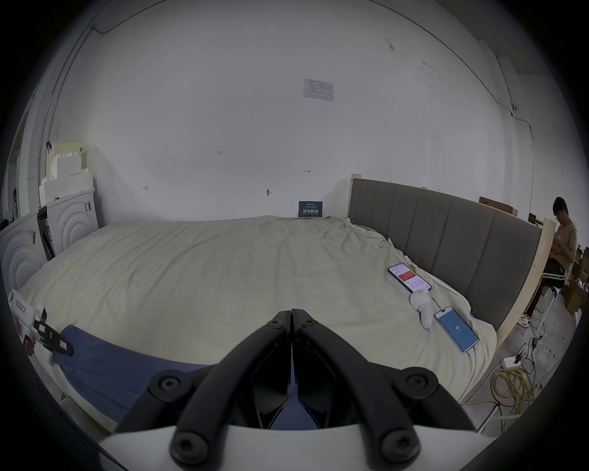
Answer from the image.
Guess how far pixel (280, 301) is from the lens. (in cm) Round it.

About 43 centimeters from the camera.

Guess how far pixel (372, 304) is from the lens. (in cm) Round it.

About 41 centimeters from the camera.

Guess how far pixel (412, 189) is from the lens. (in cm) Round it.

About 59 centimeters from the camera.

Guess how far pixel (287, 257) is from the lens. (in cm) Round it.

About 65 centimeters from the camera.

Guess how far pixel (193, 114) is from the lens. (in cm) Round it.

About 89 centimeters from the camera.

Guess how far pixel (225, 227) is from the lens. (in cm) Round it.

About 96 centimeters from the camera.

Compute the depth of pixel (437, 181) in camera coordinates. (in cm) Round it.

The camera is 136 centimeters from pixel (437, 181).

